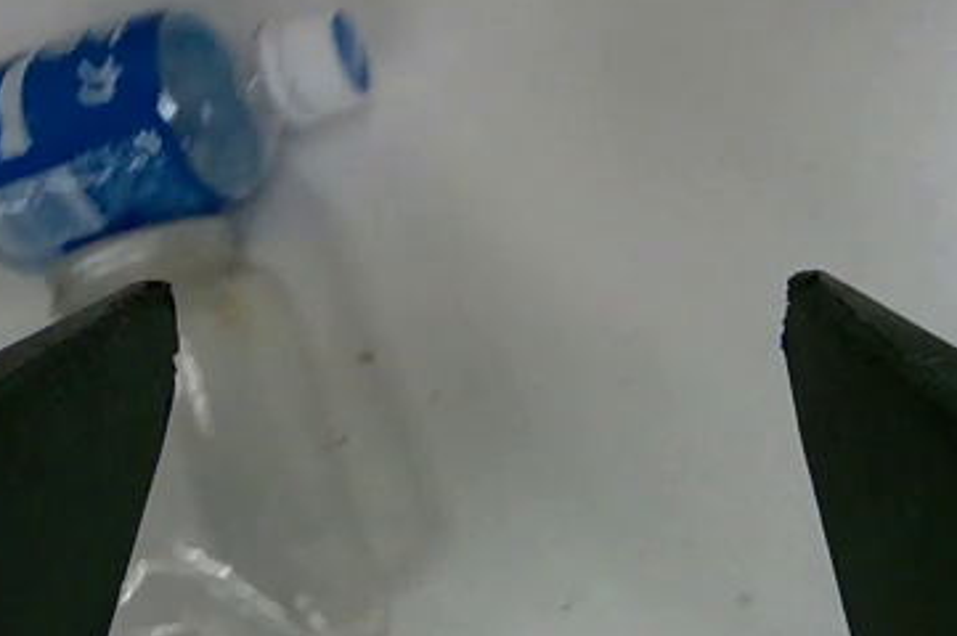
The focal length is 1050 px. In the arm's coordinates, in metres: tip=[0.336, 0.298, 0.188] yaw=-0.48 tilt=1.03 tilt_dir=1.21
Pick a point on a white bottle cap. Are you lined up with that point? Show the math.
White bottle cap: pixel (314, 62)
Where the gripper would land if lowered vertically: (616, 308)
Gap right in the picture ≈ -0.074 m
Gap up in the picture ≈ 0.067 m
Picture right, in the arm's axes = (cos(yaw), sin(yaw)) = (cos(-0.48), sin(-0.48)) = (0.887, -0.462)
Picture up, in the arm's axes = (-sin(yaw), cos(yaw)) = (0.462, 0.887)
Move = gap right * picture right + gap up * picture up = -0.074 * (0.887, -0.462) + 0.067 * (0.462, 0.887) = (-0.035, 0.094) m
Target = tip + move = (0.336, 0.298) + (-0.035, 0.094) = (0.301, 0.392) m
Distance to move = sqrt((-0.035)^2 + 0.094^2) = 0.100 m
Lined up (within 0.02 m)? 0.100 >= 0.02, so no
